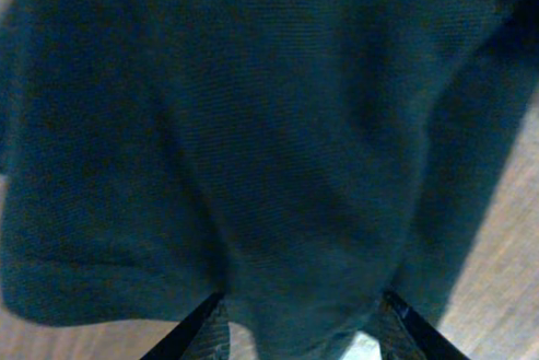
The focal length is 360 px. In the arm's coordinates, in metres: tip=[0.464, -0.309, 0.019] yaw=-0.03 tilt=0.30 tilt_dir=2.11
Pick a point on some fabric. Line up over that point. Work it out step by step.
Fabric: pixel (245, 139)
Spot straight below the gripper: (309, 288)
Gap right in the picture ≈ -0.017 m
Gap up in the picture ≈ 0.044 m
Picture right, in the arm's axes = (cos(yaw), sin(yaw)) = (cos(-0.03), sin(-0.03)) = (1.000, -0.030)
Picture up, in the arm's axes = (-sin(yaw), cos(yaw)) = (0.030, 1.000)
Move = gap right × picture right + gap up × picture up = -0.017 × (1.000, -0.030) + 0.044 × (0.030, 1.000) = (-0.016, 0.045) m
New position = tip + move = (0.464, -0.309) + (-0.016, 0.045) = (0.448, -0.264) m
Length of the move = √((-0.016)² + 0.045²) = 0.048 m
Lined up to begin with (within 0.02 m)? 0.048 ≥ 0.02, so no
